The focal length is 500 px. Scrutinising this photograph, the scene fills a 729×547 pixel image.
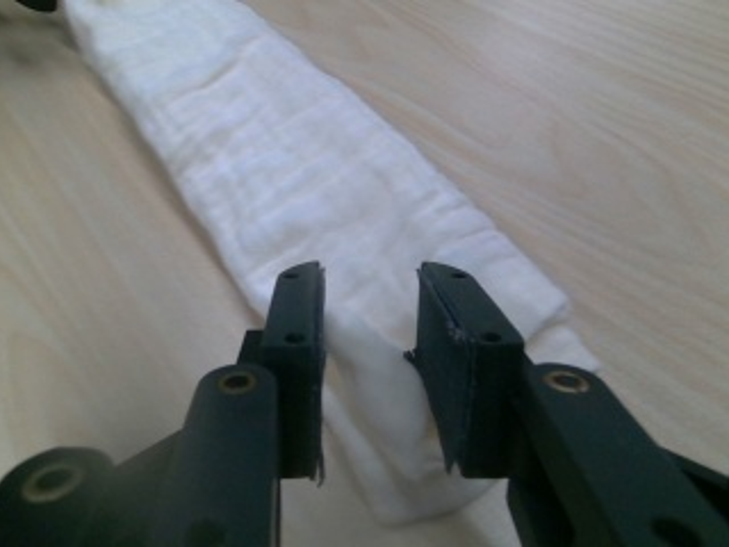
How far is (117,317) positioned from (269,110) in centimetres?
8.9

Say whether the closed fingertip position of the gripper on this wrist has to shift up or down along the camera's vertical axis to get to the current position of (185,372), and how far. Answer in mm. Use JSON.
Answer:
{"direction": "down", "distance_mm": 22}

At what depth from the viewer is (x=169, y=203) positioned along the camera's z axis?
6.92 inches

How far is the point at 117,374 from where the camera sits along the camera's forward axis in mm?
141

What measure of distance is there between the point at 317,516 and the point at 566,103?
0.510ft

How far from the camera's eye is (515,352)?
0.242 ft

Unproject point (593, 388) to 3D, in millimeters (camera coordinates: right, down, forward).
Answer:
(31, 16, 69)

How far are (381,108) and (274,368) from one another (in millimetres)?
141

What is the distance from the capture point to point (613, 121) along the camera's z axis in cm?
17.1

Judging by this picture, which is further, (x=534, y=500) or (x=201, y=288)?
(x=201, y=288)

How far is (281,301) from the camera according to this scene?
0.085 metres

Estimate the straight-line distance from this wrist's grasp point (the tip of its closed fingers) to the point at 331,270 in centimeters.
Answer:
2.2

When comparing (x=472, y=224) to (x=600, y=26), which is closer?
(x=472, y=224)

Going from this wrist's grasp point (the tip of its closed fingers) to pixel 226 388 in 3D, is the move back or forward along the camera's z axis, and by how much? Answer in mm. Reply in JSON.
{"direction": "back", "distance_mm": 47}

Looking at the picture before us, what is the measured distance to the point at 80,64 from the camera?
0.234 metres

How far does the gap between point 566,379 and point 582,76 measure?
5.97 inches

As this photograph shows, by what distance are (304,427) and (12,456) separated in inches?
4.39

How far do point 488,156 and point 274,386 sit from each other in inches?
5.09

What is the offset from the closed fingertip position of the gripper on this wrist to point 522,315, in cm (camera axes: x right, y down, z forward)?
(3.6, 0.3, 0.3)

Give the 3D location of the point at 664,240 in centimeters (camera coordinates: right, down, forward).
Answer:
(8.4, -0.9, 14.5)

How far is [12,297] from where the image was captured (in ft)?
0.529

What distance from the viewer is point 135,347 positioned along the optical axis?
146 mm

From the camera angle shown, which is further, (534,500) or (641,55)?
(641,55)

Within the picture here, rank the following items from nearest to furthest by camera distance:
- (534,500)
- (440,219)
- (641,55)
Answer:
(534,500) → (440,219) → (641,55)

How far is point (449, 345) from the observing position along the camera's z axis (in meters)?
0.079

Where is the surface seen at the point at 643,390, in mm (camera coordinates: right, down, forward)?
(67, 28, 124)

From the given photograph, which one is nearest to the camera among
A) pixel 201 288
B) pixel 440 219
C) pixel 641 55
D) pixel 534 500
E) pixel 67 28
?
pixel 534 500
